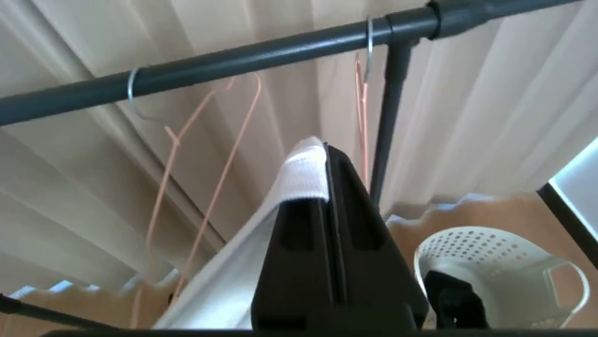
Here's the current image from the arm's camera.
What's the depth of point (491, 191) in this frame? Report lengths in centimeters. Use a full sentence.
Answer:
Measured from the camera, point (491, 191) is 129.2 cm away.
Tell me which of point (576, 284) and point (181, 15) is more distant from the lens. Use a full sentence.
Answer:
Measured from the camera, the farther of point (576, 284) and point (181, 15) is point (576, 284).
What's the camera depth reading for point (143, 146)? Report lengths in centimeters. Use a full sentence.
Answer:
Seen from the camera, point (143, 146) lies at a depth of 66.9 cm.
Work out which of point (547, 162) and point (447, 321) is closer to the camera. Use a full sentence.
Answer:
From the camera's viewpoint, the closer of point (547, 162) and point (447, 321) is point (447, 321).
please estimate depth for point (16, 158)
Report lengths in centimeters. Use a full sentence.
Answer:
Point (16, 158) lies at roughly 65.4 cm from the camera.
